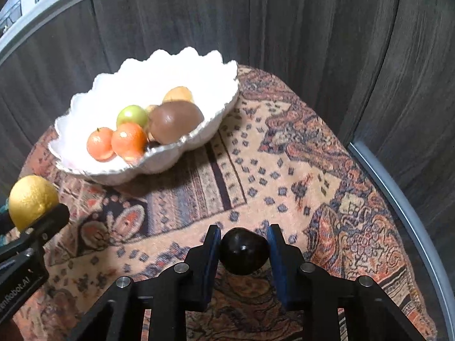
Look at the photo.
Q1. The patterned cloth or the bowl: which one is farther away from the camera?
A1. The bowl

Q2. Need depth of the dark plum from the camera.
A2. 10.3 centimeters

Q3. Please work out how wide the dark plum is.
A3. 2.9 centimeters

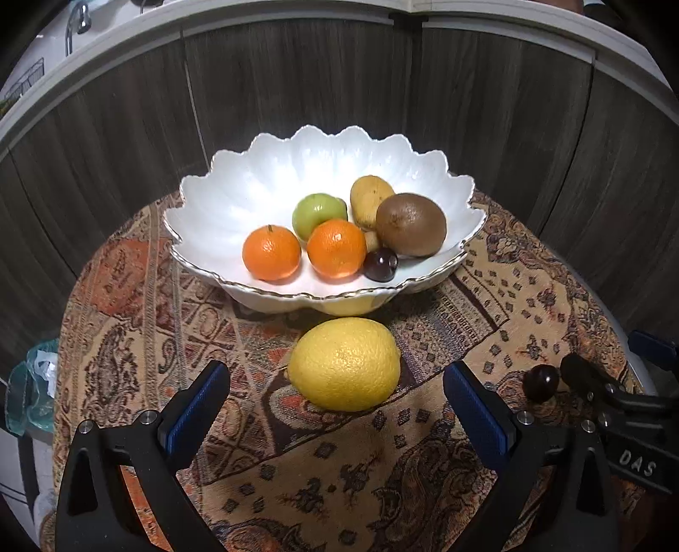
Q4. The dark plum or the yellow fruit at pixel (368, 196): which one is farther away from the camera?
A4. The yellow fruit

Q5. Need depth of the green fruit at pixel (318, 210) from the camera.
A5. 20.7 centimeters

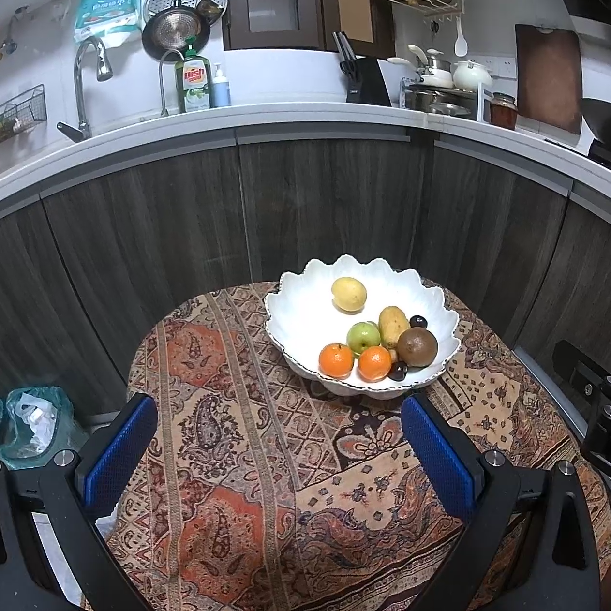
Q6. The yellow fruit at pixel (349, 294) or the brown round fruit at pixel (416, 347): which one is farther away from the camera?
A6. The yellow fruit

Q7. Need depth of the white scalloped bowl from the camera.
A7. 46.3 centimeters

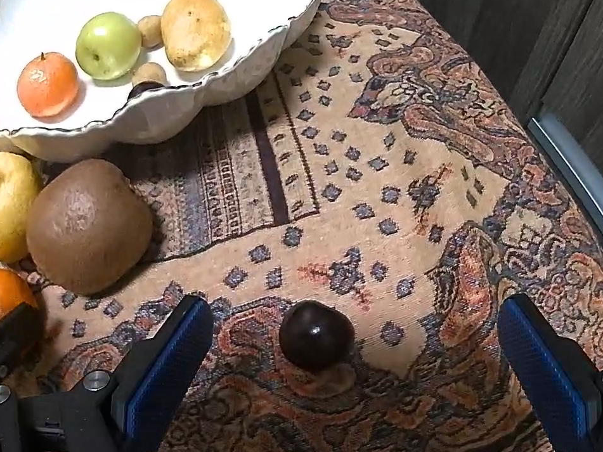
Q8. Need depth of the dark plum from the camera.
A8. 14.1 centimeters

